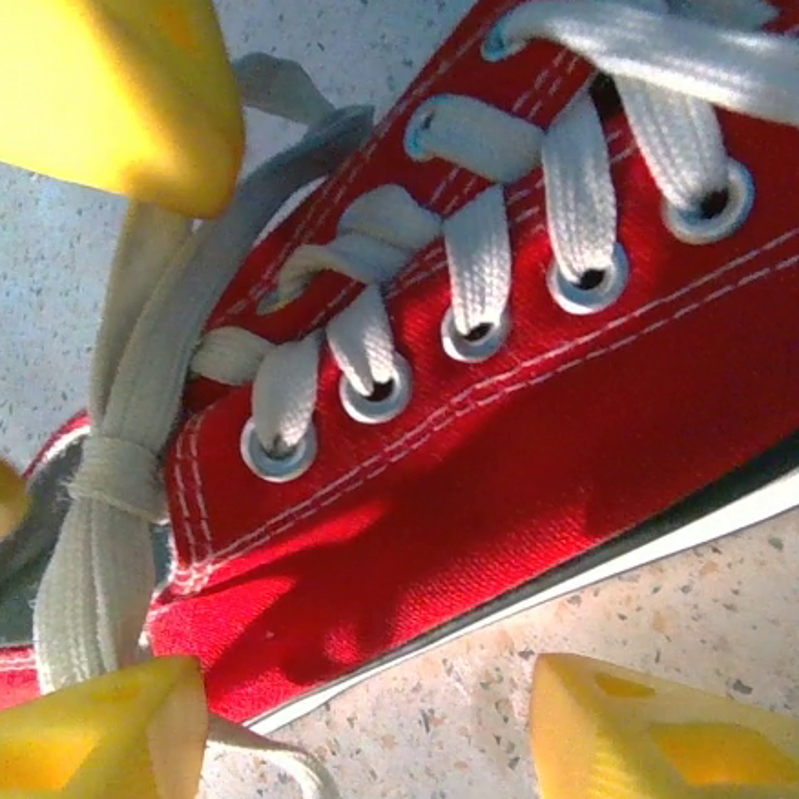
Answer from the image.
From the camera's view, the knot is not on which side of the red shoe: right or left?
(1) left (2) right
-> 2
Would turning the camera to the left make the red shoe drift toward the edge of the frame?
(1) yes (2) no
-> 1
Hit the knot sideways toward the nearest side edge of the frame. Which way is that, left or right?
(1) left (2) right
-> 1
